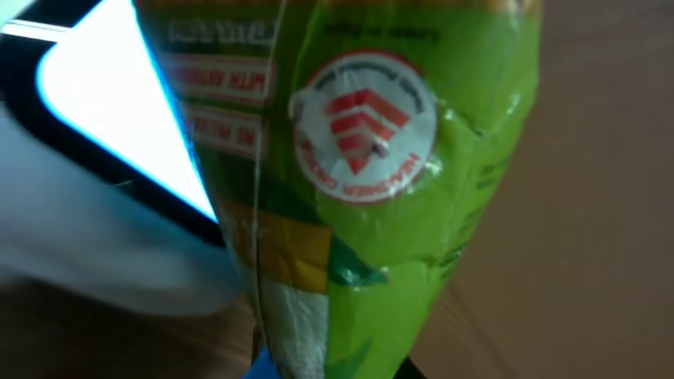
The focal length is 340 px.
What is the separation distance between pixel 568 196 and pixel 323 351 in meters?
0.23

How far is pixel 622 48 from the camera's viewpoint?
149 millimetres

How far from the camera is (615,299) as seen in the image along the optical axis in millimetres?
294

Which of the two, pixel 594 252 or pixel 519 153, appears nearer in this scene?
pixel 519 153

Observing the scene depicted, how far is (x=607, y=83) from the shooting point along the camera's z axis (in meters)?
0.16

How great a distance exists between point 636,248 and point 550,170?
97mm

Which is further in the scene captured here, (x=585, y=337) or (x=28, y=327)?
(x=585, y=337)

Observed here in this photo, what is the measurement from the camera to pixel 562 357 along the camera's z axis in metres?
0.41

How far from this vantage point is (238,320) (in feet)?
0.54

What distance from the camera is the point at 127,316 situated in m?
0.13

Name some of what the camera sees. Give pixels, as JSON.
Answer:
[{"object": "green snack packet", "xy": [405, 158]}]

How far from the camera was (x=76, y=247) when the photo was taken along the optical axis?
11.3cm

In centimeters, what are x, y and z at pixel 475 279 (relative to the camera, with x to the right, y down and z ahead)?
(14.8, 9.6, 35.7)

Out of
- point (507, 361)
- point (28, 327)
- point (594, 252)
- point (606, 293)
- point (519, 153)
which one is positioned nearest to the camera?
point (28, 327)

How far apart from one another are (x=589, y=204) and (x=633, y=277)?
95 millimetres

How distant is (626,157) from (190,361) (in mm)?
246

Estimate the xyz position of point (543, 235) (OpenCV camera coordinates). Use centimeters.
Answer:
(16.4, 3.7, 26.5)

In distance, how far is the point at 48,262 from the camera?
4.42 inches
